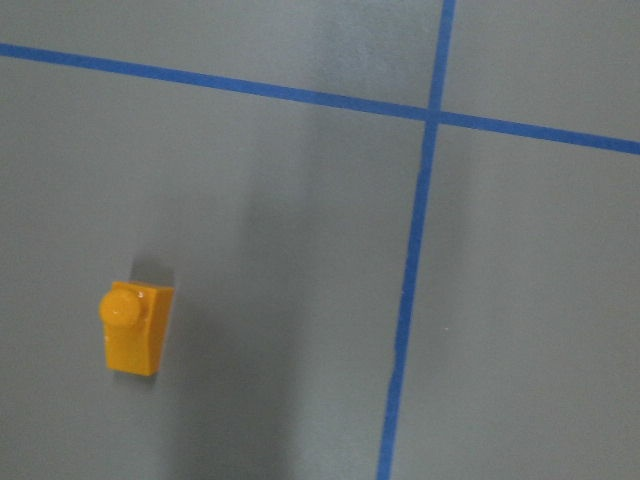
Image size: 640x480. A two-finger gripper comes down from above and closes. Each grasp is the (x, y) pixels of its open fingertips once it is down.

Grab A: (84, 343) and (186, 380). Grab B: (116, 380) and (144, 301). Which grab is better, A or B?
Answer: A

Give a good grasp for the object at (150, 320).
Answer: [[96, 322], [170, 334]]

